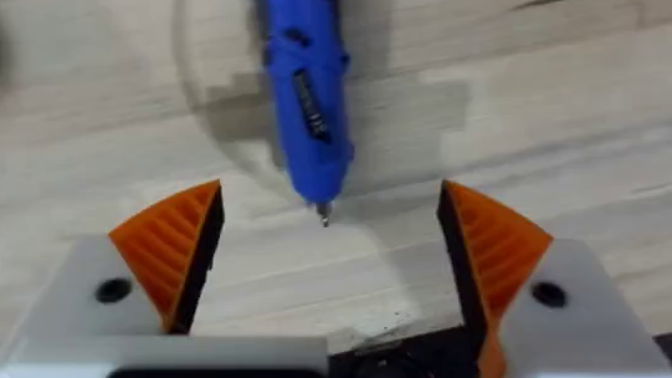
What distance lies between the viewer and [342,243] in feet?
1.236

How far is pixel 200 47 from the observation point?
11.74 inches

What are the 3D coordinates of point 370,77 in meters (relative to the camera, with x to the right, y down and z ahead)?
(0.025, -0.080, 0.324)

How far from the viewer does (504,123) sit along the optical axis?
354 mm

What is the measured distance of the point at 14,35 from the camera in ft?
0.912

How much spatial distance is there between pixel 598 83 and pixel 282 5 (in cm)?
25.0

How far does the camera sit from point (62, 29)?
0.281m

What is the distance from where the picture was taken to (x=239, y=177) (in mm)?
340

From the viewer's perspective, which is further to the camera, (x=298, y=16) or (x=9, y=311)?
(x=9, y=311)

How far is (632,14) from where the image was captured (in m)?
0.334

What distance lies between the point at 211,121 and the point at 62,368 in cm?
22.6

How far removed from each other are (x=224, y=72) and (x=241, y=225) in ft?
0.392

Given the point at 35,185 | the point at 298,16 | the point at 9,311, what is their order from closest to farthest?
the point at 298,16 → the point at 35,185 → the point at 9,311

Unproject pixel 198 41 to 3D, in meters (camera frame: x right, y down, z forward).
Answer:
(-0.092, -0.098, 0.296)

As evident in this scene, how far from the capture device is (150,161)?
32.4 centimetres

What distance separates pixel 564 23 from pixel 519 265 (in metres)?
0.278

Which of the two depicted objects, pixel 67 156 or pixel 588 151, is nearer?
pixel 67 156

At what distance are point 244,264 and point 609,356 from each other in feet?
1.015

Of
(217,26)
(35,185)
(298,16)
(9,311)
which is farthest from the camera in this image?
(9,311)

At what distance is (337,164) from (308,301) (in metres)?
0.149

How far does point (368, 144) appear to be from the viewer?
344mm

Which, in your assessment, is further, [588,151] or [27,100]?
[588,151]

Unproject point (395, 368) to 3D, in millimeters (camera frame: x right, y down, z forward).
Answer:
(52, 158, 410)
